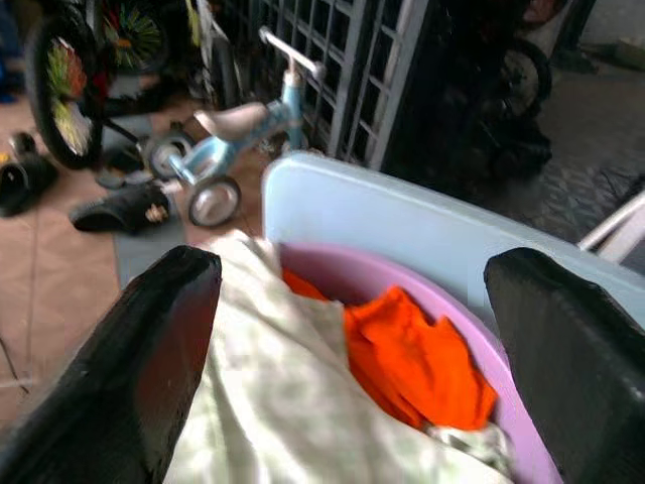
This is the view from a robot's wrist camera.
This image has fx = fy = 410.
The pale cloth @ column 273, row 404 nearer to the lens than the orange garment @ column 413, row 353? (yes/no) -> Yes
Now find how far point column 55, row 264 is from the pale cloth @ column 273, row 404. Give it in m. Tell me briefly. -> About 1.030 m apart.
Depth reading at point column 330, row 270? Give it in m. Tell me briefly. -> Around 0.386 m.
Give the depth of point column 55, row 264 relative to the camera. Give it in m. Tell me briefly. -> Estimated at 1.054 m.
Compare the depth of point column 243, row 303 and point column 294, row 427. Which is farther? Tell me briefly. -> Point column 243, row 303 is deeper.
Let me check the distance from the orange garment @ column 413, row 353 to point column 243, row 303. Give it in m. Tell me briefly. -> 0.143 m
